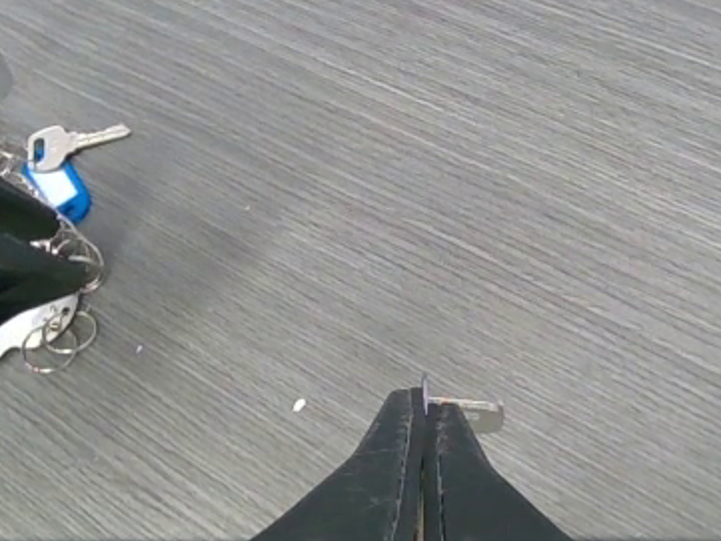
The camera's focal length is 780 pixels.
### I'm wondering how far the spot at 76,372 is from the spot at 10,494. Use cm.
~5.8 centimetres

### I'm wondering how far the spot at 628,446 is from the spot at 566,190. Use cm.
~10.7 centimetres

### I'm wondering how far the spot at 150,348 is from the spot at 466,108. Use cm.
~17.3 centimetres

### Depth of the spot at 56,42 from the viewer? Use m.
Maybe 0.431 metres.

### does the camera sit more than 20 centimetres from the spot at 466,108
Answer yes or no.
yes

